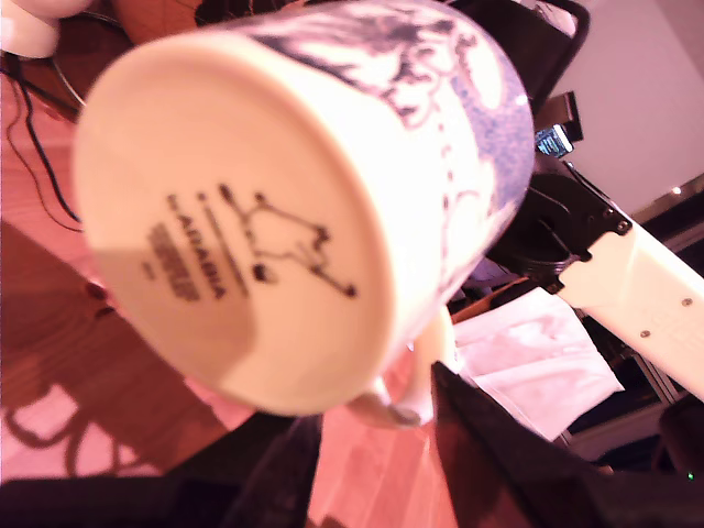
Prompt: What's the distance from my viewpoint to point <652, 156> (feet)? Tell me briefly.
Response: Its depth is about 11.4 feet.

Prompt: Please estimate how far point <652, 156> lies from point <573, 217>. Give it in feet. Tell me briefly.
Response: It's about 12.5 feet.

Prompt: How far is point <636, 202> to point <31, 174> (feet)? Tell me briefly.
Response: I'd say 12.9 feet.

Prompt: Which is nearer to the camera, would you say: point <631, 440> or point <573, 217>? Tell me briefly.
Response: Point <573, 217> is closer.

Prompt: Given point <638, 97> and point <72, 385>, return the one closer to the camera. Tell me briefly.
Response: Point <72, 385> is closest.

